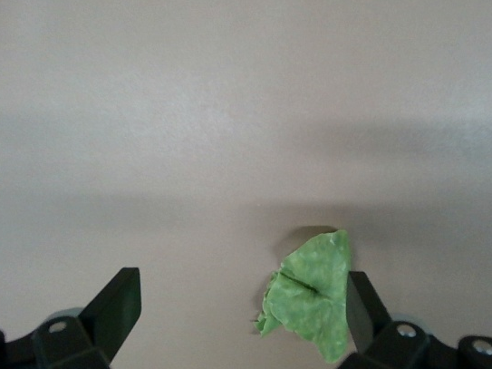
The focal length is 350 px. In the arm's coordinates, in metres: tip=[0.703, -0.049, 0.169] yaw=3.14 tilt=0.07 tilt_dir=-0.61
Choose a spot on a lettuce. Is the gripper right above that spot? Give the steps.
Lettuce: at (311, 293)
Going straight down, the gripper lands at: (266, 212)
Gap right in the image ≈ 0.040 m
Gap up in the image ≈ -0.070 m
Image right, in the arm's axes = (cos(yaw), sin(yaw)) = (cos(3.14), sin(3.14)) = (-1.000, 0.002)
Image up, in the arm's axes = (-sin(yaw), cos(yaw)) = (-0.002, -1.000)
Move = gap right · image right + gap up · image up = 0.040 · (-1.000, 0.002) + (-0.070) · (-0.002, -1.000) = (-0.040, 0.070) m
Goal = tip + move = (0.703, -0.049) + (-0.040, 0.070) = (0.663, 0.021) m
Distance to move = √((-0.040)² + 0.070²) = 0.081 m
Lined up (within 0.02 m)? 0.081 ≥ 0.02, so no
